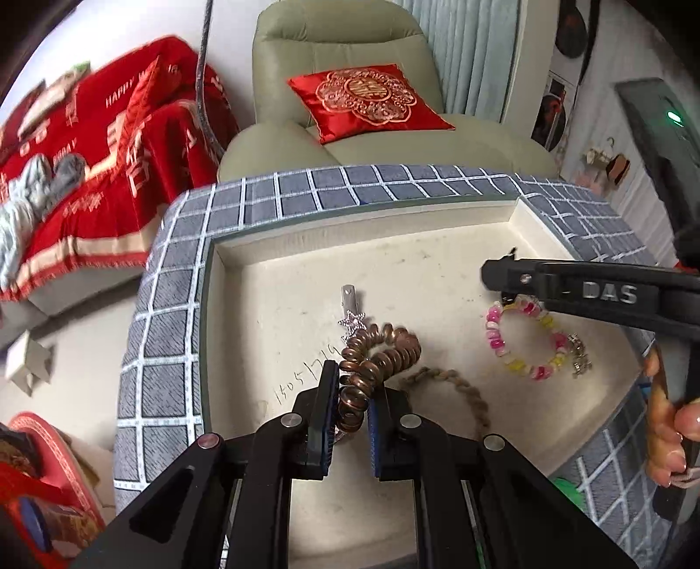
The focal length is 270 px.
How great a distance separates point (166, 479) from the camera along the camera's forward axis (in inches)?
1.86

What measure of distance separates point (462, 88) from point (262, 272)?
4.059 ft

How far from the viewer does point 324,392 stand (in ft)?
0.310

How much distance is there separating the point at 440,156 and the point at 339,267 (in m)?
0.527

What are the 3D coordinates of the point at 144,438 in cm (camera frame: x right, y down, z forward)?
(-13.2, 8.8, 11.5)

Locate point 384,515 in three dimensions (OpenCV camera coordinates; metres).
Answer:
(0.016, 0.109, 0.103)

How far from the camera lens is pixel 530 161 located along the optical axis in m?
0.590

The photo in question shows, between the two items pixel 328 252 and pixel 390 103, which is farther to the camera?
pixel 390 103

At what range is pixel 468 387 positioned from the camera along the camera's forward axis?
143 mm

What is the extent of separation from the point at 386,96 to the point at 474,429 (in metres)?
0.858

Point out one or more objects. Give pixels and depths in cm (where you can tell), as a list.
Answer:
- cream tray [393, 244]: 21.7 cm
- red cushion [367, 101]: 62.7 cm
- green armchair [350, 39]
- brown coil hair tie [380, 355]
- silver star hair clip [350, 306]: 17.0 cm
- braided brown band [460, 389]

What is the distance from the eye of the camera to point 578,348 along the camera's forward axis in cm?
15.0

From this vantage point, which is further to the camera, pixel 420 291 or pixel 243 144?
pixel 243 144

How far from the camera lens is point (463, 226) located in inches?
9.35

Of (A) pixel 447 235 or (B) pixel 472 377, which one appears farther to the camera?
(A) pixel 447 235

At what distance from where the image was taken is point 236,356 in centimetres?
15.4

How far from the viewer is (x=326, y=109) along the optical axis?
24.90 inches

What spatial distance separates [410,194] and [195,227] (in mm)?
229
